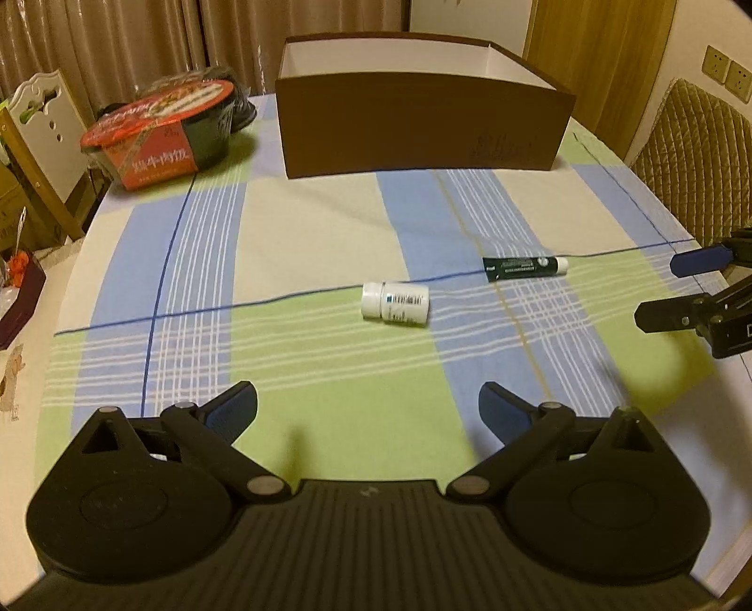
* **the small white bottle seen at (x=395, y=302) tip-to-tip length:** 47mm
* **the brown cardboard box seen at (x=379, y=100) camera distance:** 305mm
* **the small white bottle seen at (x=395, y=302) grasp width:** 28mm
* **farther one between the small white bottle seen at (x=395, y=302) and the instant noodle bowl seen at (x=173, y=132):** The instant noodle bowl
